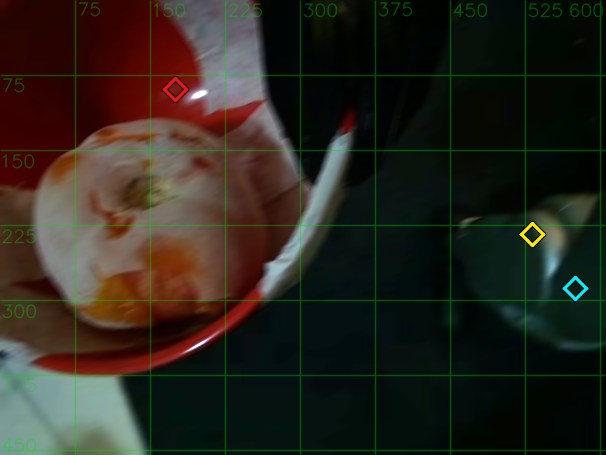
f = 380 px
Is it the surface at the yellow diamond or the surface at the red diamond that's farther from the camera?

surface at the yellow diamond

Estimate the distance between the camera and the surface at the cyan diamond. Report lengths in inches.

9.7

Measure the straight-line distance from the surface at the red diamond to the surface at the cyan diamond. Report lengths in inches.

10.4

